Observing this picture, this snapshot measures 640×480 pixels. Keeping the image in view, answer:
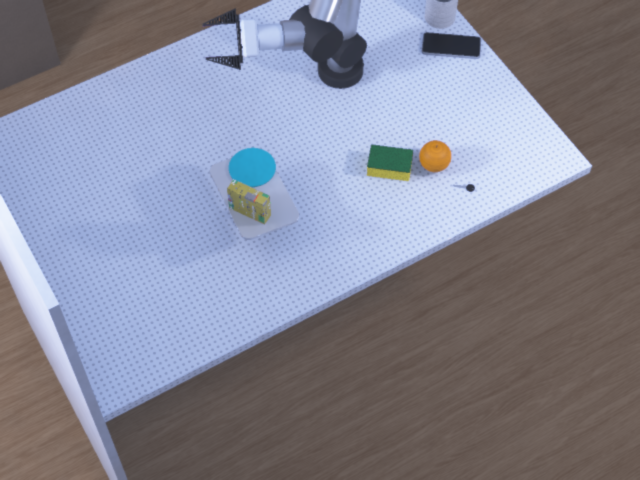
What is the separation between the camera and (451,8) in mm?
2903

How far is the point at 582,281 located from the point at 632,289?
0.481ft

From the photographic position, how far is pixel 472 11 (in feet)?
13.50

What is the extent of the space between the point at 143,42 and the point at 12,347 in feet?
3.88

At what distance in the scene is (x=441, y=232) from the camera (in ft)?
8.67

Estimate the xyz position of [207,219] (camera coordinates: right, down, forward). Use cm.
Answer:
(-25.0, -4.6, 266.3)

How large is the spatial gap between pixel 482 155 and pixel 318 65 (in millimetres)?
448

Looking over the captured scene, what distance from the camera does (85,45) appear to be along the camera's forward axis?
13.252 feet

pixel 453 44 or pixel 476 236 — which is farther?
pixel 476 236

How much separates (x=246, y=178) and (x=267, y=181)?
46 mm

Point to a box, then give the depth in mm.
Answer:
(249,201), 2501 mm

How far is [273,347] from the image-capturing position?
3.44 m

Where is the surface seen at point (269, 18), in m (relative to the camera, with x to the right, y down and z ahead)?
(-0.125, -0.549, 2.975)

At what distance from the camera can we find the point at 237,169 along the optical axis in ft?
8.59

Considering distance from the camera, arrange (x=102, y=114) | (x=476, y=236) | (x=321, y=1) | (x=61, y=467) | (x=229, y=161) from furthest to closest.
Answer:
(x=476, y=236) → (x=61, y=467) → (x=102, y=114) → (x=229, y=161) → (x=321, y=1)

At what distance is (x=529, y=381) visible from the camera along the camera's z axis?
338.0cm

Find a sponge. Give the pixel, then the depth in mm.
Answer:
(389, 162), 2694 mm

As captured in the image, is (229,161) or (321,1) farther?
(229,161)

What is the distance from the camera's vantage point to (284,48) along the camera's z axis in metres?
2.48
